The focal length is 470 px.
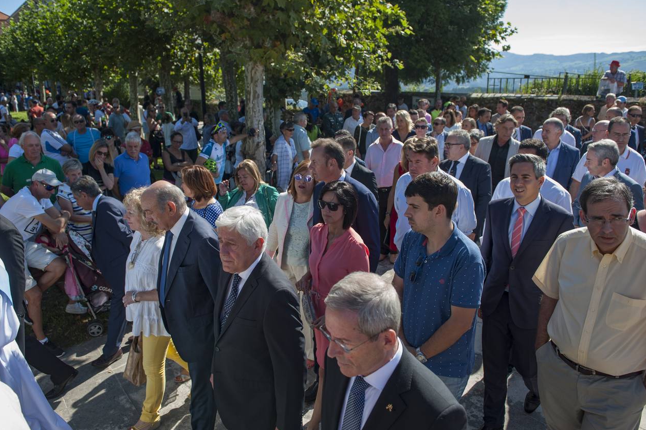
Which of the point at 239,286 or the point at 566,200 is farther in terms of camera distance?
the point at 566,200

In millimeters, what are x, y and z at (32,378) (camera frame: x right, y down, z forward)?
(-1948, 1096, 3160)

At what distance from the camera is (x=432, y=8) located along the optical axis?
718 inches

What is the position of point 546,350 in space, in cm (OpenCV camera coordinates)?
(137, 83, 290)

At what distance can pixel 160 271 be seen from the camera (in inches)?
136

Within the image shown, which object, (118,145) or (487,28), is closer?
(118,145)

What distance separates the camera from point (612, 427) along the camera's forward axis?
2.55 metres

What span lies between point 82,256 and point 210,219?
1864 millimetres

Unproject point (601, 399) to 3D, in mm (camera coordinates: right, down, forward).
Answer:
(1525, 1012, 2600)

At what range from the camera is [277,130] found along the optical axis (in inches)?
550

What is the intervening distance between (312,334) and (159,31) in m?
14.4

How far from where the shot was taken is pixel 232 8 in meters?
7.73

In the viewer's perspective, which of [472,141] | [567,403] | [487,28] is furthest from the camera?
[487,28]

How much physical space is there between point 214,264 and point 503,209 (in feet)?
7.21

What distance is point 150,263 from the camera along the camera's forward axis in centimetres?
370

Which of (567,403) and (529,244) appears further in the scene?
(529,244)

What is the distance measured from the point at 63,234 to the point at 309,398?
3.41m

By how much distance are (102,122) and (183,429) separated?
1442 centimetres

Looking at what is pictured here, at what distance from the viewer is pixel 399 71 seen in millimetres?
21168

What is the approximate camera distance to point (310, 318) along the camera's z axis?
363cm

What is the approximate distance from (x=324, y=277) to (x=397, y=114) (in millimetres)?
5555

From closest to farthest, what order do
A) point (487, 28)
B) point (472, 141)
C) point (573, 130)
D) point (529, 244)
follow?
point (529, 244)
point (472, 141)
point (573, 130)
point (487, 28)

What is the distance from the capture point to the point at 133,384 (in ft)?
13.5
